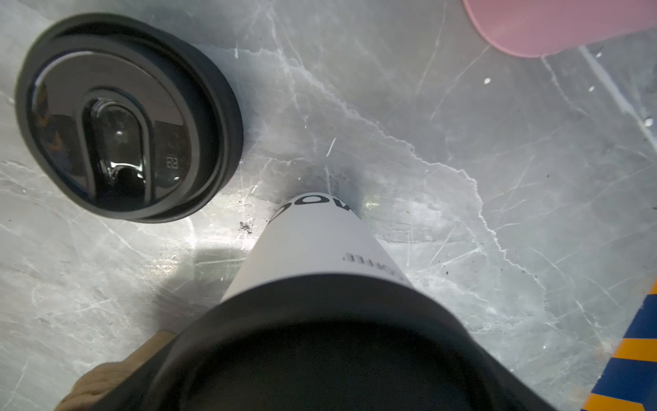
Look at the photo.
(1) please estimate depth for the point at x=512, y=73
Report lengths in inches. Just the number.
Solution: 5.4
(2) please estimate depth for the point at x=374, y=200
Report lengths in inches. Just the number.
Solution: 6.2
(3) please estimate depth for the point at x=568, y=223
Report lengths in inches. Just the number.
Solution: 6.7
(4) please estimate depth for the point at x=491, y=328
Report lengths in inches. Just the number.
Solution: 7.8
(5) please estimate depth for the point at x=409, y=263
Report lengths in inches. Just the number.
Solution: 6.8
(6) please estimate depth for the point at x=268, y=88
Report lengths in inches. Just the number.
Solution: 5.2
